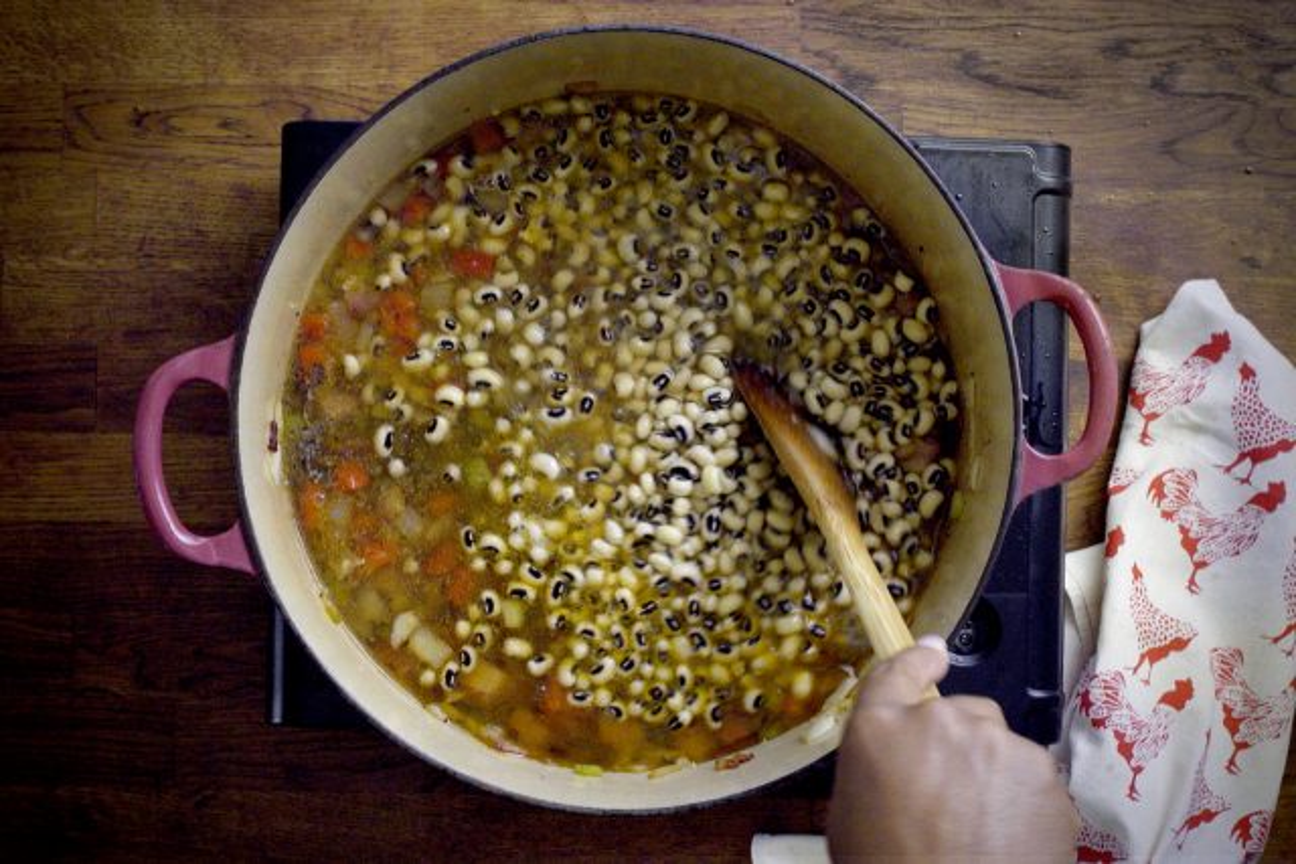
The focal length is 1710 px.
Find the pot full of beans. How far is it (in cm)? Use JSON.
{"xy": [606, 409], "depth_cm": 69.6}
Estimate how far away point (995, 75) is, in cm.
75.1
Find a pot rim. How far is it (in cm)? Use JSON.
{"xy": [563, 35], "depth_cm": 63.9}
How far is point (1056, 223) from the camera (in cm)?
69.4
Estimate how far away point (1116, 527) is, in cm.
73.3
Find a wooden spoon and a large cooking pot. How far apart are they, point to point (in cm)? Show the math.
Wooden spoon: pixel (825, 504), depth ≈ 65.6 cm
Large cooking pot: pixel (711, 83), depth ≈ 67.8 cm
Gap across the image ≈ 17.2 cm
Depth gap = 67.8 - 65.6 = 2.2 cm
Distance = sqrt(gap across the image^2 + depth gap^2) = sqrt(17.2^2 + 2.2^2) = 17.3 cm
